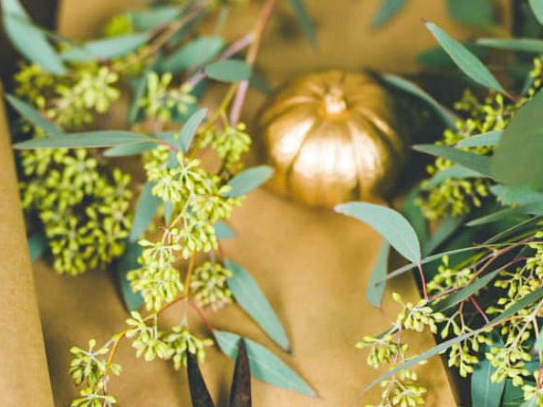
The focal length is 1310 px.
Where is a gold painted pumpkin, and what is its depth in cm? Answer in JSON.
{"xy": [332, 140], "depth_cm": 71.6}
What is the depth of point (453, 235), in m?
0.74
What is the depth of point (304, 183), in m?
0.73
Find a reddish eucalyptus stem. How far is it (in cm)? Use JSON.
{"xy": [268, 2], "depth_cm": 85.1}
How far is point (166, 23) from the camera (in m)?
0.81
